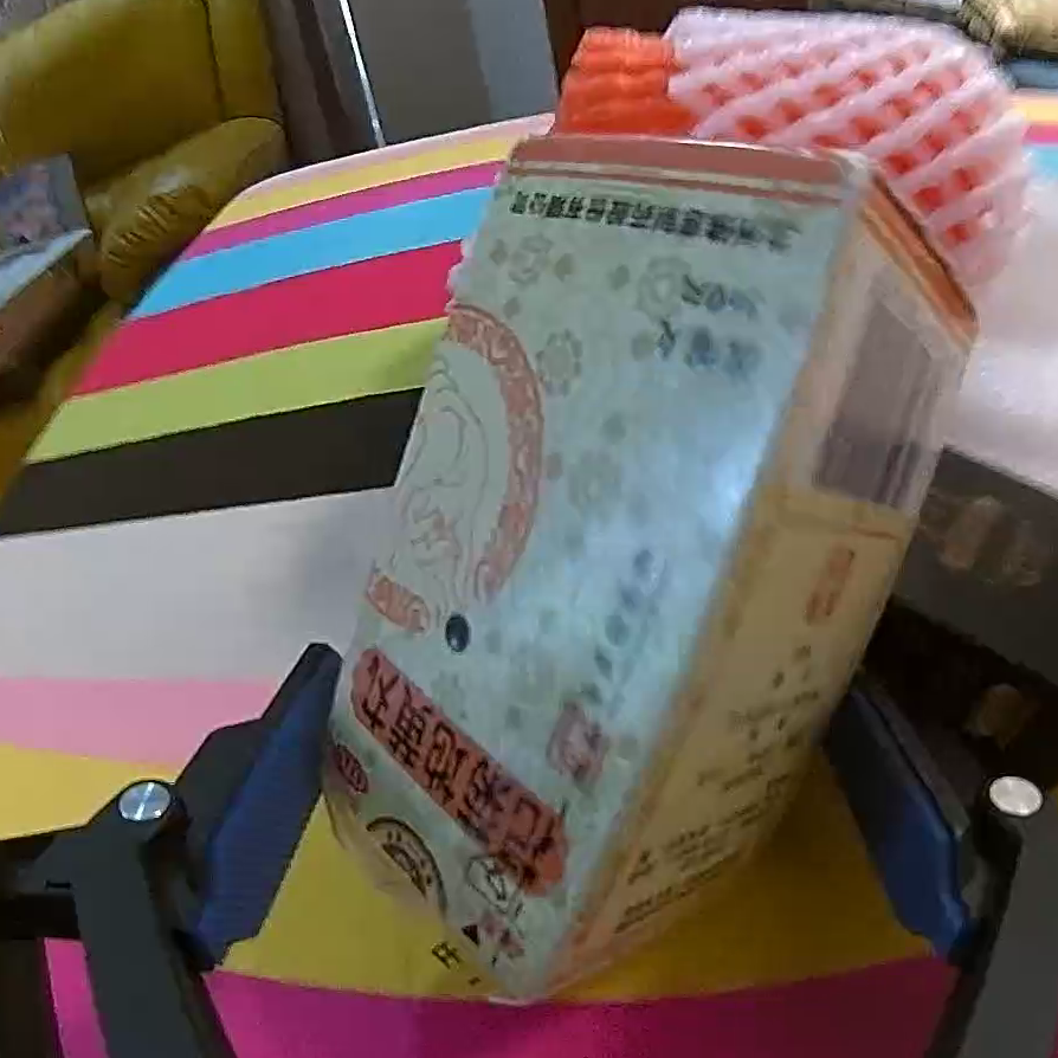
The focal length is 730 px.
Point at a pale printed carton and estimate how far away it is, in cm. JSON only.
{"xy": [644, 541], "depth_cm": 6.9}
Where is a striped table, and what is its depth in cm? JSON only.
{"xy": [135, 636], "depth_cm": 16.3}
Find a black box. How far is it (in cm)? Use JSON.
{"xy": [1023, 588], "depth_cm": 9.2}
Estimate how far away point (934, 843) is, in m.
0.069
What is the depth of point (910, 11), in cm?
128.3
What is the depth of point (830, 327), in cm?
6.3
